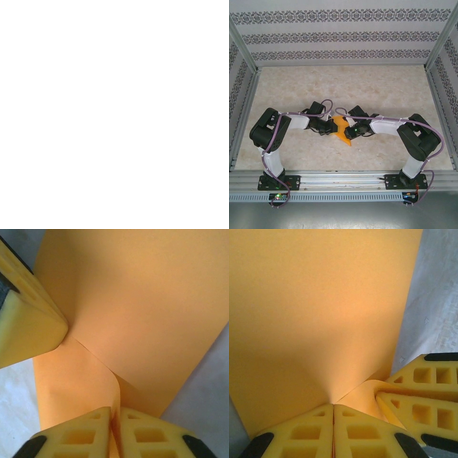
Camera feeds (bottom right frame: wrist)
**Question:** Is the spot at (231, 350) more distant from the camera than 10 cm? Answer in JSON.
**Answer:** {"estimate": false}

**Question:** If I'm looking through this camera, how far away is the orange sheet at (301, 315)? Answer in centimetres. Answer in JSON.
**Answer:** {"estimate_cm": 6.3}

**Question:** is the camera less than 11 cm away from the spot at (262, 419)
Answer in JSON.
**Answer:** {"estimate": true}

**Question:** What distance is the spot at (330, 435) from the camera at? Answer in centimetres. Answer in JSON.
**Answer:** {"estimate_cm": 6.4}

